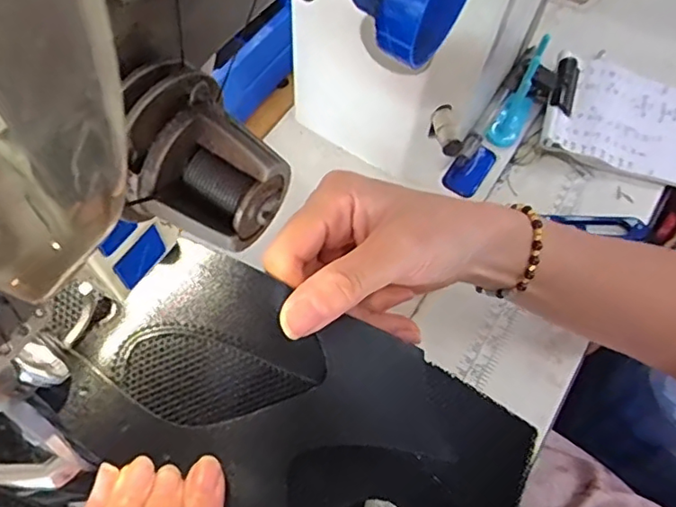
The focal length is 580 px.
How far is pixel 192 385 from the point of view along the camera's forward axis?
0.704 feet

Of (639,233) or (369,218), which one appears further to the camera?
(639,233)

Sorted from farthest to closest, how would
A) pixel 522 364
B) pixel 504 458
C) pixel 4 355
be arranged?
1. pixel 522 364
2. pixel 504 458
3. pixel 4 355

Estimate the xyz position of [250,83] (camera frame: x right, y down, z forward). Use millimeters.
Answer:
(-75, -145, 499)

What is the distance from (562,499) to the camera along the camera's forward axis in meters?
0.530

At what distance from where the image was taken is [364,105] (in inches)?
16.61

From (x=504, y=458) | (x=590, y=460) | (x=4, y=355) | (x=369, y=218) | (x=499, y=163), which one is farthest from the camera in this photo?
(x=590, y=460)

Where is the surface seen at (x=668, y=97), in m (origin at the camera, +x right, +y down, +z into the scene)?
(0.291, -0.137, 0.511)

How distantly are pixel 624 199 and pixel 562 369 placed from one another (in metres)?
0.160

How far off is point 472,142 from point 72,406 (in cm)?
38.2

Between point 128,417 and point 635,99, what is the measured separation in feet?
1.605

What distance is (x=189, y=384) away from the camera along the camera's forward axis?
0.214m

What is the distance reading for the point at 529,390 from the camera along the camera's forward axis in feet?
1.293

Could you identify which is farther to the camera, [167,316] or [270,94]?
[270,94]

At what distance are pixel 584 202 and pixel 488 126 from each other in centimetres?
10.1

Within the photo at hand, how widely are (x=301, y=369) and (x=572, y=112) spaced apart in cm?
38.7

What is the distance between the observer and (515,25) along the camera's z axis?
0.481m

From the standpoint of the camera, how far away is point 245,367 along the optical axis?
0.718ft

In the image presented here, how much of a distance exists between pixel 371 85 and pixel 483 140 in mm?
140

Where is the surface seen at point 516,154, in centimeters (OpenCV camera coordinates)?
(15.5, -8.6, 50.6)

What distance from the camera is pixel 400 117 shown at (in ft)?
1.343

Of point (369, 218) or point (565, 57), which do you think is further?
point (565, 57)

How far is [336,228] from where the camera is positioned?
0.239m
